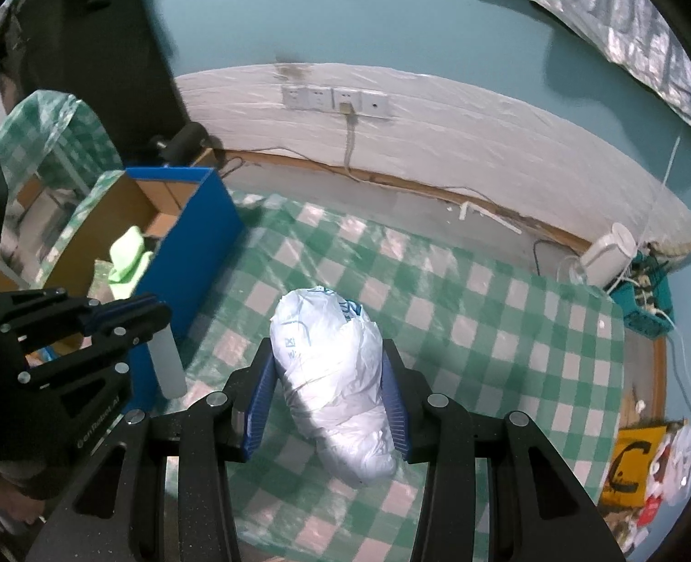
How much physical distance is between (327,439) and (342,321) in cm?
4.6

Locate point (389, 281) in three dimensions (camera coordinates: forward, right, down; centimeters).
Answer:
(34.3, 5.4, 0.1)

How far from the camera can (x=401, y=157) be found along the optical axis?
2.728 feet

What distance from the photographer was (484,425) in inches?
2.69

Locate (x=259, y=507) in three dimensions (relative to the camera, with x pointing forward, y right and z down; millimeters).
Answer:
(209, -82, 231)

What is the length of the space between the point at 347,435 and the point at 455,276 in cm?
28.4

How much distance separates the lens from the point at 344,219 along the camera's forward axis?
0.371 metres

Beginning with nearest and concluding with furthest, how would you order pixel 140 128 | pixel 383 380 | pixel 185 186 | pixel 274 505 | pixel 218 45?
pixel 383 380 → pixel 274 505 → pixel 185 186 → pixel 218 45 → pixel 140 128

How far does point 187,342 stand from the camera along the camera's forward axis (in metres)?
0.303

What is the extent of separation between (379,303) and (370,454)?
246 millimetres

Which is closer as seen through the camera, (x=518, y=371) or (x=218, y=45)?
(x=518, y=371)

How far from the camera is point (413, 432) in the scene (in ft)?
0.219

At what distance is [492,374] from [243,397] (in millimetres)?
309

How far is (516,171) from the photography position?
0.695 meters

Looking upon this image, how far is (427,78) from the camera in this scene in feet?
1.874

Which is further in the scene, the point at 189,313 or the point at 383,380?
the point at 189,313

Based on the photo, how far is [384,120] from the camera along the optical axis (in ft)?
2.406

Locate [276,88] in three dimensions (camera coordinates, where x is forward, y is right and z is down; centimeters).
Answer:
(72.9, -21.0, -61.4)

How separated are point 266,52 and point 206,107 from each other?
393 mm

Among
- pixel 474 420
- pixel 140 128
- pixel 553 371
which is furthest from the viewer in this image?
pixel 140 128

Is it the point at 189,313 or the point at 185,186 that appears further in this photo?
the point at 185,186

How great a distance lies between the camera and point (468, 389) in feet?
0.941
